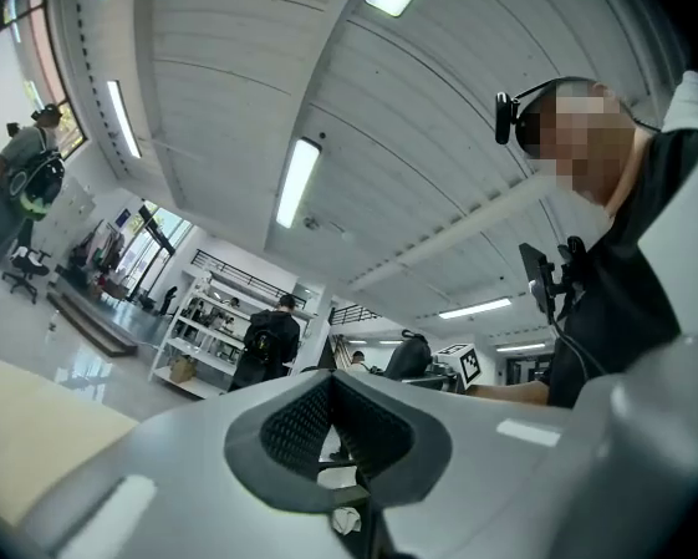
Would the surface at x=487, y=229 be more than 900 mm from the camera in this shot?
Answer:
Yes.
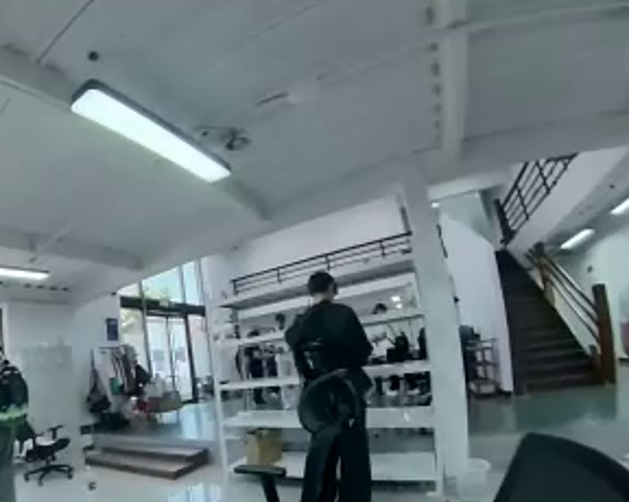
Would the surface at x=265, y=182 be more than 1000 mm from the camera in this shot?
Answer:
Yes.
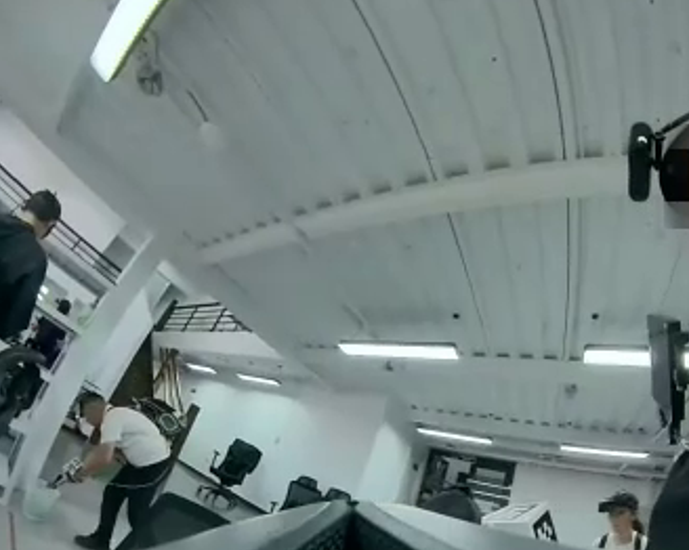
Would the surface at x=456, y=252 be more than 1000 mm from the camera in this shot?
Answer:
Yes.
